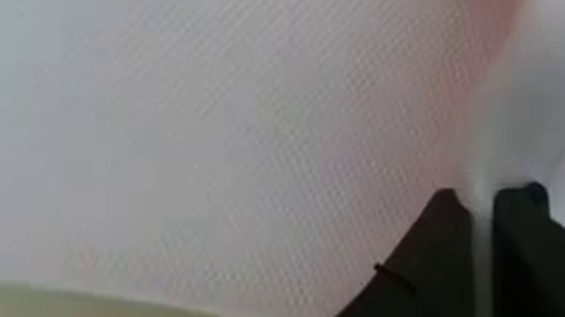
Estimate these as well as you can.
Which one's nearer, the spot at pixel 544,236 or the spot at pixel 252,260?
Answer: The spot at pixel 544,236
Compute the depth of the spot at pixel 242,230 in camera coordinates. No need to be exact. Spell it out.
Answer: One hundred fifty millimetres
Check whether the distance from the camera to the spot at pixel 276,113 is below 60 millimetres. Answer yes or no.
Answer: No
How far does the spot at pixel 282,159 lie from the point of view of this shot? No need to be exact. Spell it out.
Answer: One hundred forty-five millimetres
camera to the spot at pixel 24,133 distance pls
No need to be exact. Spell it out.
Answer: One hundred forty-six millimetres
